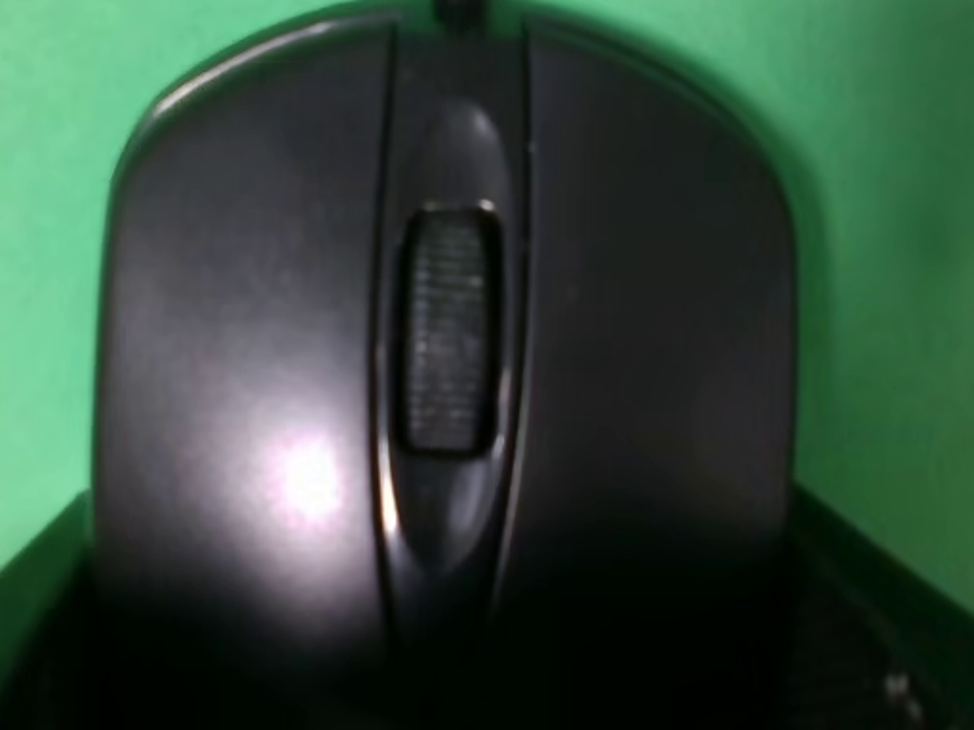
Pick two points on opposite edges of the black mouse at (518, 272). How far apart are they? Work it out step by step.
Physical size ≈ 5.5 cm
Opposite edges: (107, 253), (793, 285)
Size in the image = √((793 − 107)² + (285 − 253)²) = 687 px
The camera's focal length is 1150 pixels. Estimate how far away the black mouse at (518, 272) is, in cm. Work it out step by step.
Depth = focal length × physical size ÷ size in the image = 1150 × 5.5 ÷ 687 = 9.2 cm
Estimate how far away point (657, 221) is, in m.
0.090
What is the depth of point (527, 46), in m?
0.092
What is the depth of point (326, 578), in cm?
9.2
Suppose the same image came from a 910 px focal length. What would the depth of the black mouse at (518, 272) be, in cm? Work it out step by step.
Depth = focal length × physical size ÷ size in the image = 910 × 5.5 ÷ 687 = 7.3 cm
